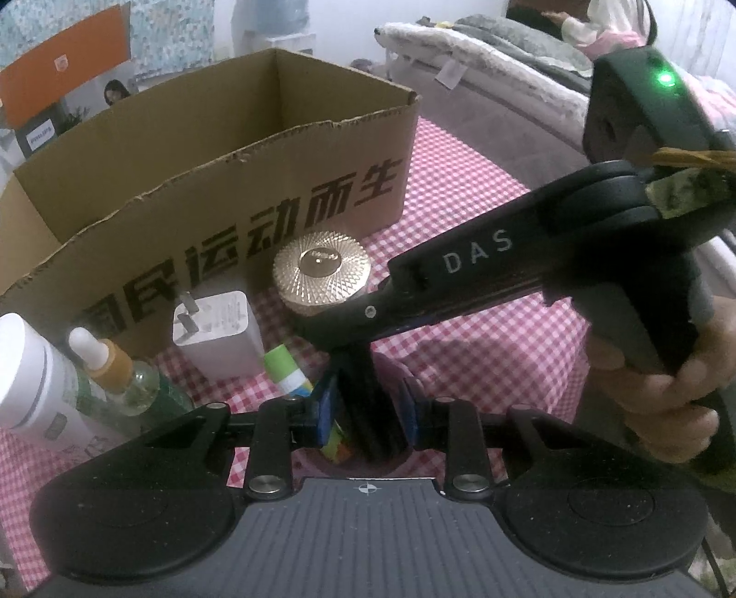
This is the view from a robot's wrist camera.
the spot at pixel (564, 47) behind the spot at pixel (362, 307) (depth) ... 21 inches
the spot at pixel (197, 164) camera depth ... 12 inches
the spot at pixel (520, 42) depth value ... 22 inches
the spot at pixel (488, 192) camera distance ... 12 inches
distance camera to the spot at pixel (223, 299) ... 7 inches
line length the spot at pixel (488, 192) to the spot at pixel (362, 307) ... 9 inches
